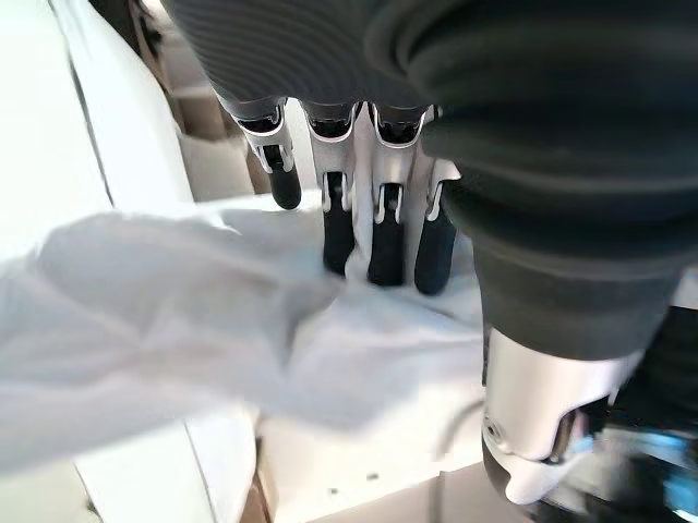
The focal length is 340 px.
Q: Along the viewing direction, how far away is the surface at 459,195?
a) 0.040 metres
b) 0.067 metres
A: b)
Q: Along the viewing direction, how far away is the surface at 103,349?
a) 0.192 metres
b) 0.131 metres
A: b)
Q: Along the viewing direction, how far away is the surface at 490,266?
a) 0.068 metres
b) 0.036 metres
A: a)
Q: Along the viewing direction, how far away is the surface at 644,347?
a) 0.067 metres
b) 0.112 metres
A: a)
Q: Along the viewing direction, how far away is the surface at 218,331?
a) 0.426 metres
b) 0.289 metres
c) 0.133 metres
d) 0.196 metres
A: c)
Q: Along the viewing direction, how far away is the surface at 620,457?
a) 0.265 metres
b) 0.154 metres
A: b)
